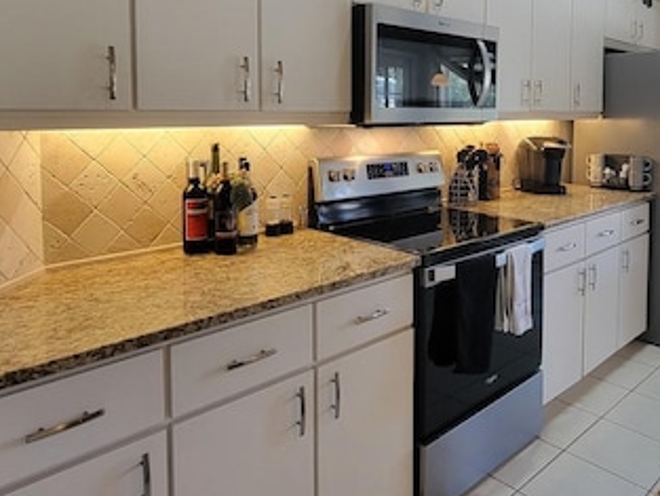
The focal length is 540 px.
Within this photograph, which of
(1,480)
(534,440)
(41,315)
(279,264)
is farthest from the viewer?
(534,440)

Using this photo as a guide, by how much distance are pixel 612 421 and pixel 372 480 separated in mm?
1386

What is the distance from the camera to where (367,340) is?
69.7 inches

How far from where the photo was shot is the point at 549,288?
8.01ft

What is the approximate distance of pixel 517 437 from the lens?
92.4 inches

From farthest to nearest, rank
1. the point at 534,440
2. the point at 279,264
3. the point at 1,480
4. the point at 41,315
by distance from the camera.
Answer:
1. the point at 534,440
2. the point at 279,264
3. the point at 41,315
4. the point at 1,480

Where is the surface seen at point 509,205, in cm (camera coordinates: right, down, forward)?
(95, -23, 274)

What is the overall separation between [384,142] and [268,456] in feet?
4.75

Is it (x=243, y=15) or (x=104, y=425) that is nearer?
(x=104, y=425)

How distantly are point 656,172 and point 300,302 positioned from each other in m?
2.59

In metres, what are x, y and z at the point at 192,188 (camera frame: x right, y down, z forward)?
(-0.44, -0.22, 1.91)

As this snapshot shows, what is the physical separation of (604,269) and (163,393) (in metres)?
2.30

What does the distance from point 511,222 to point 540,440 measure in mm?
993

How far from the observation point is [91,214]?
1.86 meters

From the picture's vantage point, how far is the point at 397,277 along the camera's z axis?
1.81m

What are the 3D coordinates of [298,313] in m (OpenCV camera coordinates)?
(-0.07, 0.16, 1.59)

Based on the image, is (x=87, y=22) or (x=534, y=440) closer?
(x=87, y=22)

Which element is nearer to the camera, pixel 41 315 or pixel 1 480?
pixel 1 480

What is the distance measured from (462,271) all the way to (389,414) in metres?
0.53

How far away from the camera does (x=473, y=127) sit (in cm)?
294

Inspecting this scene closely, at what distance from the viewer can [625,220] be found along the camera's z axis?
286cm

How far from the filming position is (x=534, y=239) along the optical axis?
2.20 metres

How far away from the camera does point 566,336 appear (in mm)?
2602
